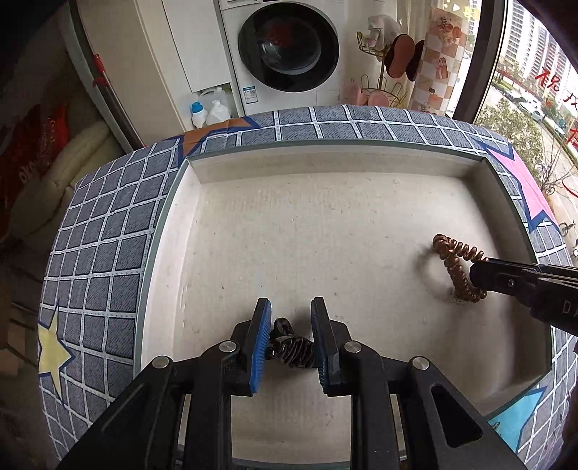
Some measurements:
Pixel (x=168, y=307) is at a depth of 0.13 m.
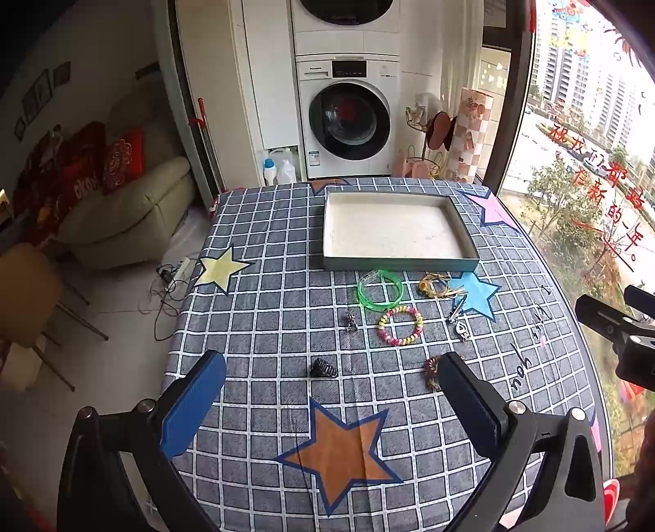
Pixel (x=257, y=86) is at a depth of 1.11 m.
